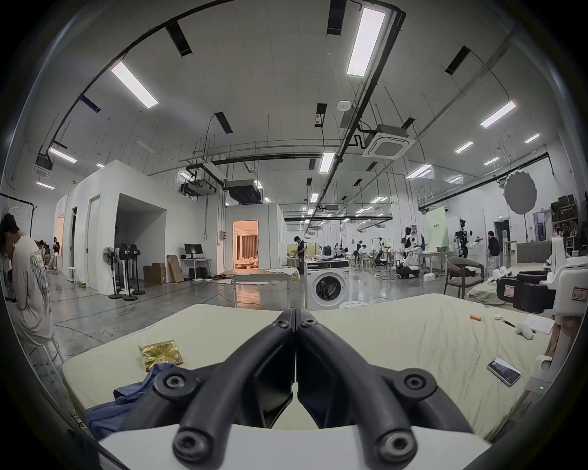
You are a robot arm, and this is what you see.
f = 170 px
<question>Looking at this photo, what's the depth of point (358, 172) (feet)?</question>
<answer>28.7 ft</answer>
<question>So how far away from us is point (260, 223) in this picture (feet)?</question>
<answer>23.8 ft</answer>
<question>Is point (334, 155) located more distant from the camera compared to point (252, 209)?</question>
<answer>no</answer>
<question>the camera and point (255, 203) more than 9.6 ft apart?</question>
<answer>yes</answer>
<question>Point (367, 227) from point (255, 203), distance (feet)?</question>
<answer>18.7 ft</answer>
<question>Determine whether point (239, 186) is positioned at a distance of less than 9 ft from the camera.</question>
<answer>no</answer>
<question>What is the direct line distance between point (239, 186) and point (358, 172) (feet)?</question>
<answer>21.2 ft</answer>
